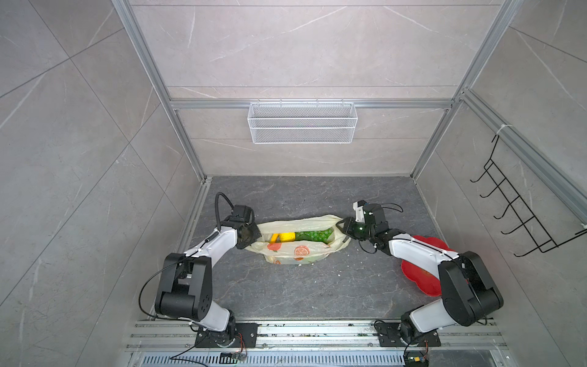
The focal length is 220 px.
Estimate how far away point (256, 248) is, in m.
0.865
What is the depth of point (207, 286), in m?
0.473
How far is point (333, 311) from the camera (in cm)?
80.4
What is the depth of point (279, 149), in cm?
114.2
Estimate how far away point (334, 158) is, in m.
1.180
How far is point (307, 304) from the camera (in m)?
0.816
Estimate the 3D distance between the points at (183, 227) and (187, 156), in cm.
35.5
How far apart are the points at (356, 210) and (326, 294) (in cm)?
33.7
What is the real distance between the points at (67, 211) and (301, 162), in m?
0.899
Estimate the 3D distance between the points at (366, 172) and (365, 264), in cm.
54.4
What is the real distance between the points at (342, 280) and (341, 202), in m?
0.391
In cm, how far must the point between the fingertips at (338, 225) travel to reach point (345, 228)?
10.5
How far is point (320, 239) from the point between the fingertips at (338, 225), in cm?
10.6
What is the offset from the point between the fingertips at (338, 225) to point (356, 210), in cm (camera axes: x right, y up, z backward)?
6.0, 6.4, 6.1
